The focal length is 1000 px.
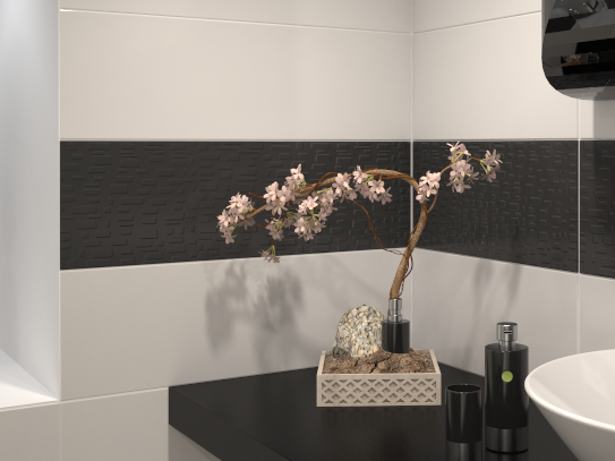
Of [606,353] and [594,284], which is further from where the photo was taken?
[594,284]

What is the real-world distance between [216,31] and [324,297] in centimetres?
70

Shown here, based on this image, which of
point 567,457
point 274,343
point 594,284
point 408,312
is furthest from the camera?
point 408,312

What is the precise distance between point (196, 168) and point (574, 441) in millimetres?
1296

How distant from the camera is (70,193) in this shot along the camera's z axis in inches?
87.6

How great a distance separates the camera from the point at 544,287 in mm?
2161

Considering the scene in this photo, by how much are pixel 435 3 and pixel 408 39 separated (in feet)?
0.44

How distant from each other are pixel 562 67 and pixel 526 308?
632mm

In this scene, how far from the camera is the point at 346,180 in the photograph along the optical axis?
2.21 metres

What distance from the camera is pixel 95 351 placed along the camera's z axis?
228 cm

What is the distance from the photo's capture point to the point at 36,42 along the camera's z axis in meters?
2.37

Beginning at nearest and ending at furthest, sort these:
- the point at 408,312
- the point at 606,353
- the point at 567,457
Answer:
the point at 606,353, the point at 567,457, the point at 408,312

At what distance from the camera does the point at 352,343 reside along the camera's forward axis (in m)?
2.25

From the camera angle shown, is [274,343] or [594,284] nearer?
[594,284]

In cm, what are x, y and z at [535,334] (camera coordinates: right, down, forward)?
(50, 23, 220)

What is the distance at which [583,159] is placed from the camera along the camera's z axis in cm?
202

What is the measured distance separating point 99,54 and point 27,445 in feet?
2.76

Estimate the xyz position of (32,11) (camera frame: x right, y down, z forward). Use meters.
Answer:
(-0.64, -0.52, 2.41)

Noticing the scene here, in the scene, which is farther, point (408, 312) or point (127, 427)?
point (408, 312)

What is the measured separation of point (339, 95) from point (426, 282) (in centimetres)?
53

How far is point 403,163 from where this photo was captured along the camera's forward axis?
260 cm

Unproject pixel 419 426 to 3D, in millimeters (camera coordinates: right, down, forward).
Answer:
(219, 380, 1977)

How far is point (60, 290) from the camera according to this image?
2233 mm
